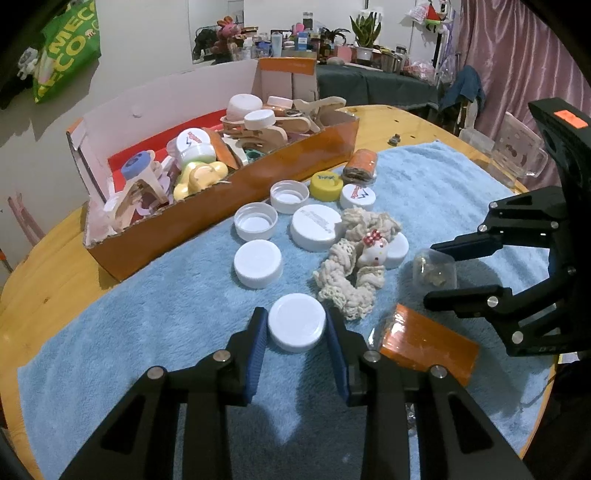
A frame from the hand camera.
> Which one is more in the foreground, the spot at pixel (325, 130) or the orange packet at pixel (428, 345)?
the orange packet at pixel (428, 345)
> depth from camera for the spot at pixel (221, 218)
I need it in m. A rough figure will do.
about 0.17 m
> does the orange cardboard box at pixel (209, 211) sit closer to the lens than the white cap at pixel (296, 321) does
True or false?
false
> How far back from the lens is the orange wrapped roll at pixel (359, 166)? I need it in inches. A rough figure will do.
about 7 in
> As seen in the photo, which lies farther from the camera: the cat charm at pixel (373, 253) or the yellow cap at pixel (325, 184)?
the yellow cap
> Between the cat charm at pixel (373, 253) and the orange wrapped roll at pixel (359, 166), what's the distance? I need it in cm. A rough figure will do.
about 10 cm
